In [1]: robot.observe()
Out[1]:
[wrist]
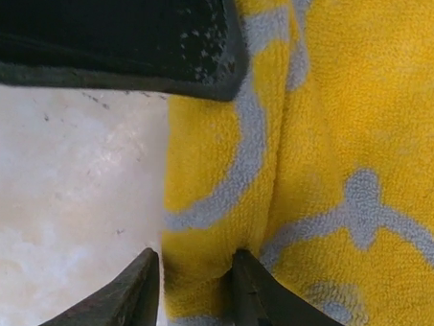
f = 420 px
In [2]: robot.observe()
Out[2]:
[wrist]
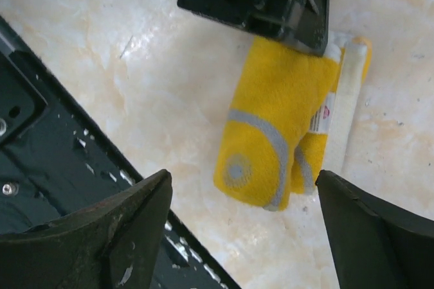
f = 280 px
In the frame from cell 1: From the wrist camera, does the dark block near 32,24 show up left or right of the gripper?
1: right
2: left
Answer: 2
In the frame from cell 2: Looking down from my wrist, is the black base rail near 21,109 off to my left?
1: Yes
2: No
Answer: 1
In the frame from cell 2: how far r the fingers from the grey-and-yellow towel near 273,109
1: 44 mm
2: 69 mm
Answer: 1
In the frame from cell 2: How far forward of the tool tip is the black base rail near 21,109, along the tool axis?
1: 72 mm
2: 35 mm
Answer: 1
